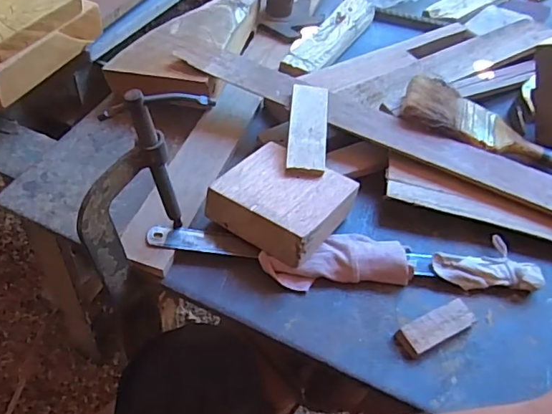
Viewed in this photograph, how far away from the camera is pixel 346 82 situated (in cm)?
53.9

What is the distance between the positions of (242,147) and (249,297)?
15.6cm

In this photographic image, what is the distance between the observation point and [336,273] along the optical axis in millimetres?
401

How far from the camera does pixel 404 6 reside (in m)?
0.69

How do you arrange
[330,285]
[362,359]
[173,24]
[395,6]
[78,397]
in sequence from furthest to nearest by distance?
[78,397] → [395,6] → [173,24] → [330,285] → [362,359]

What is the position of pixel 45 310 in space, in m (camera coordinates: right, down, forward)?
(-0.471, 0.211, 0.987)

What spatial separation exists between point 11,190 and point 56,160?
51 mm

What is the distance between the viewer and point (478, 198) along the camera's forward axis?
17.81 inches

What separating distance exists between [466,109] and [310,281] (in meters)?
0.23

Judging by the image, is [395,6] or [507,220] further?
[395,6]

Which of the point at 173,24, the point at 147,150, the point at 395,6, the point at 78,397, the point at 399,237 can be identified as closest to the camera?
the point at 147,150

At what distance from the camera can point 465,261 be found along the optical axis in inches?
16.36

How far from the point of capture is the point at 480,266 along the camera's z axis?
0.41 metres

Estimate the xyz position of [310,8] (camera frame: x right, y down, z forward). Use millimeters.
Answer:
(42, -257, 660)

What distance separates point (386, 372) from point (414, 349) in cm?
2.6

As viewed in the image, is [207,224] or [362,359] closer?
[362,359]

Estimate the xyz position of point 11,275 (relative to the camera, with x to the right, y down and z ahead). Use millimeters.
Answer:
(-557, 145, 1009)

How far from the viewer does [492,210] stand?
448mm

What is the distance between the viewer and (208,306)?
385 millimetres

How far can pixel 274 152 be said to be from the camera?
44.2cm

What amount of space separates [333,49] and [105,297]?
0.69m

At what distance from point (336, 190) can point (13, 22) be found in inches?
13.05

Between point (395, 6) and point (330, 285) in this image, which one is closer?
point (330, 285)
